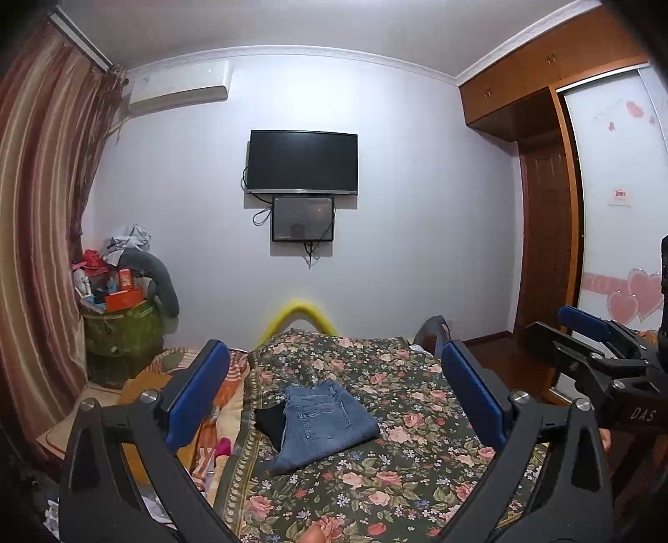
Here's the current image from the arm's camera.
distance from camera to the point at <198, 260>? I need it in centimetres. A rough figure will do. 157
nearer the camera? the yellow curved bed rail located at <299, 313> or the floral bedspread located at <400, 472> floral bedspread
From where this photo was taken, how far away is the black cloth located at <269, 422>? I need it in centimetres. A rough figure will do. 58
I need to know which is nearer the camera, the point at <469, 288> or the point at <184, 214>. point at <184, 214>
